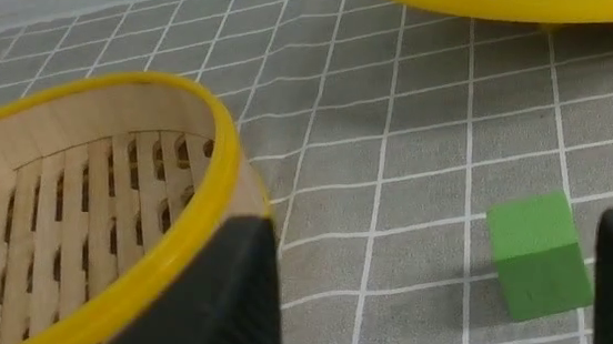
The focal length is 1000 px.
Not the length, the width: how wide is the green cube at pixel [535, 253] (mm)? -> 34
How far is the green cube at pixel [535, 253] from me, looking through this camera (mm)? -> 396
